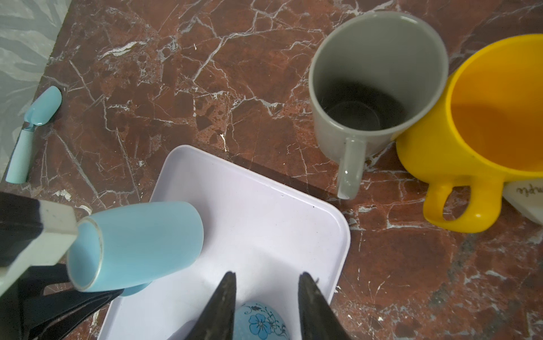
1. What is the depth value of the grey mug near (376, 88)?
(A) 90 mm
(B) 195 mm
B
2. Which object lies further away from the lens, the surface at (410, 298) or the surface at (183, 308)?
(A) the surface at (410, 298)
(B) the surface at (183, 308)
B
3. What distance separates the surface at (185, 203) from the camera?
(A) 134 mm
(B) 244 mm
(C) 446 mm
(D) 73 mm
B
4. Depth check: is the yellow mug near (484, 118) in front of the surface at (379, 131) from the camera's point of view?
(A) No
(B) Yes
A
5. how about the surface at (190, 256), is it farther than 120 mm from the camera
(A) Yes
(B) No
A
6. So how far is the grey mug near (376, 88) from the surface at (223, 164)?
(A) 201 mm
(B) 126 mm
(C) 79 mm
A
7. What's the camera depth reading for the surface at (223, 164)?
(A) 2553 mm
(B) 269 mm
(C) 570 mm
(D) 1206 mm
B
